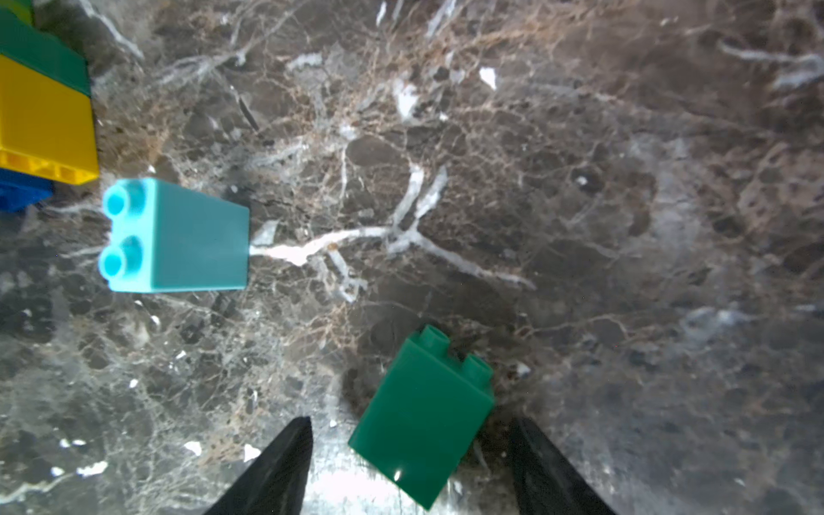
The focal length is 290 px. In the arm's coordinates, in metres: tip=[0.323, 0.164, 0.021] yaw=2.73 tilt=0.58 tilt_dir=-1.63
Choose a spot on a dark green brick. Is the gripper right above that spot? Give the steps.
Dark green brick: at (424, 418)
Where the gripper would land: (409, 429)
Gap right in the image: about 0.006 m
Gap up in the image: about 0.005 m
Image right, in the arm's axes = (cos(yaw), sin(yaw)) = (cos(2.73), sin(2.73)) = (-0.916, 0.400)
Image up, in the arm's axes = (-sin(yaw), cos(yaw)) = (-0.400, -0.916)
Move = gap right * image right + gap up * image up = 0.006 * (-0.916, 0.400) + 0.005 * (-0.400, -0.916) = (-0.007, -0.002) m
Target = tip + move = (0.323, 0.164) + (-0.007, -0.002) = (0.316, 0.162) m
Distance to move = sqrt((-0.007)^2 + (-0.002)^2) = 0.007 m
Lined up (within 0.02 m)? 0.007 < 0.02, so yes
